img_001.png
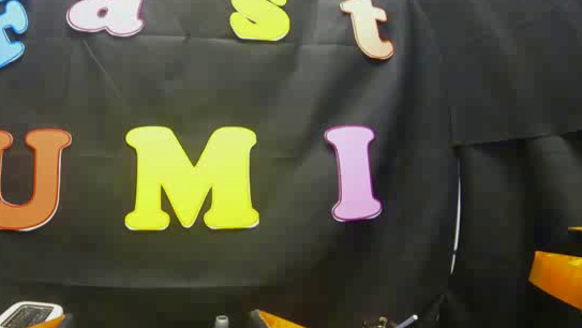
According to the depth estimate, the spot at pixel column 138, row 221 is 27.0 in from the camera.
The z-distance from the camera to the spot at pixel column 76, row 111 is 25.8 in.
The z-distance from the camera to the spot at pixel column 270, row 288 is 31.3 in.
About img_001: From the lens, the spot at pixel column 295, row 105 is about 33.9 in away.
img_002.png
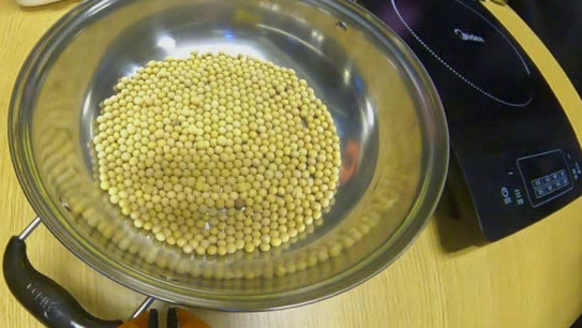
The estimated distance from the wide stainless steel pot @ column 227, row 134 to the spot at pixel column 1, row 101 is 8.0 in.
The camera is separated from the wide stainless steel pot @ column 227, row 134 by 9.5 in.
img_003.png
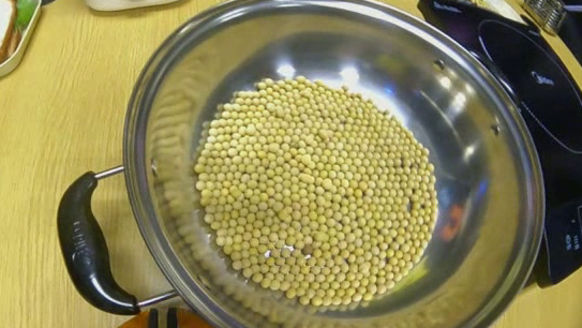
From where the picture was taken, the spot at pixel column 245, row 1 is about 8.4 in away.
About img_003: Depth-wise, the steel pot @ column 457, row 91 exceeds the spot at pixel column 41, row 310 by 4.0 in.
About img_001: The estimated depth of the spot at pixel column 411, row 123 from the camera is 39.5 in.
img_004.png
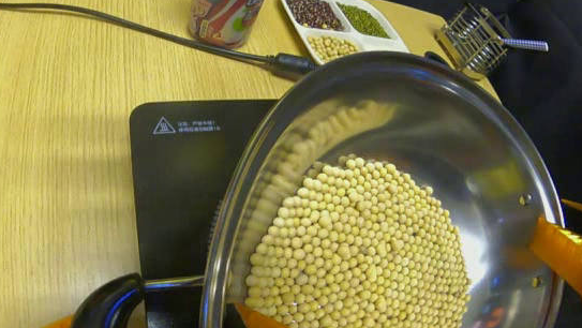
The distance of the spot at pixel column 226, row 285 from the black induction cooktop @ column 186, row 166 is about 5.2 in.
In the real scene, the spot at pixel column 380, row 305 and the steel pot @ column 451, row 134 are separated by 5.1 in, point to point.
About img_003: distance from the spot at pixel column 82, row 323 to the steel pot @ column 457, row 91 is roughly 12.9 in
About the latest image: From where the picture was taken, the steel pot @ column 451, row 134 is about 8.6 in away.
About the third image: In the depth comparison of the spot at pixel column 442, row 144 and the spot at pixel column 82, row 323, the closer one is the spot at pixel column 82, row 323.
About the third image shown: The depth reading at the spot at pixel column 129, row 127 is 6.0 in.
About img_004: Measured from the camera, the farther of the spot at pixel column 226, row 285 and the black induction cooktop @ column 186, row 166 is the black induction cooktop @ column 186, row 166.
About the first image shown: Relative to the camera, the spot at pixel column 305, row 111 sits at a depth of 34.3 in.
